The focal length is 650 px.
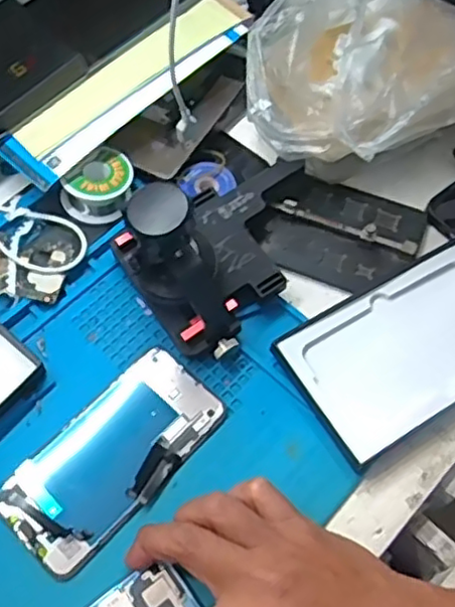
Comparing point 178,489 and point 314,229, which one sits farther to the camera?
point 314,229

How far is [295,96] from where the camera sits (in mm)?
458

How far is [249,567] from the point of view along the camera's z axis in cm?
34.2

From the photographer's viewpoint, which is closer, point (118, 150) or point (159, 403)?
point (159, 403)

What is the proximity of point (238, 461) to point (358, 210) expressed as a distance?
0.217 meters

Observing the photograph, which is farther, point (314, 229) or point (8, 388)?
point (314, 229)

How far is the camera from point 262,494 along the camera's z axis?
37.3 centimetres

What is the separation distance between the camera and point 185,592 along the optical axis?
1.230 feet

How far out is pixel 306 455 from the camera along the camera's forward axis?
0.420 meters

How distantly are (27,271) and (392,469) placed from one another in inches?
11.12

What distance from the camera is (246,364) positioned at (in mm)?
448

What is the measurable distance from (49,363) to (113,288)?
72mm

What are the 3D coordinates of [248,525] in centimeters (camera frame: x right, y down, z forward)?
(1.1, 12.0, 35.4)

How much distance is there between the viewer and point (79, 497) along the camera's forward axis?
39.7 centimetres

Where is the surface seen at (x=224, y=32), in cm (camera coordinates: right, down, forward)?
(-0.2, -21.6, 51.8)

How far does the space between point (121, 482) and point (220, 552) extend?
87mm

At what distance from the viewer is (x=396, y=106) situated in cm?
42.1

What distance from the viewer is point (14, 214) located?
0.488 metres

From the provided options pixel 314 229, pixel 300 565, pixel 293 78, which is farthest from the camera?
pixel 314 229

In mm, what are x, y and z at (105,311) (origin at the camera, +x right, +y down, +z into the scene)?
(-88, 6, 464)

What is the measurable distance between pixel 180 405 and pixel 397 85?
0.252 m

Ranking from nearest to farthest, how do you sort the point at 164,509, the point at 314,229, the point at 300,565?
the point at 300,565 → the point at 164,509 → the point at 314,229

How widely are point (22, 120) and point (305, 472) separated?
12.70 inches
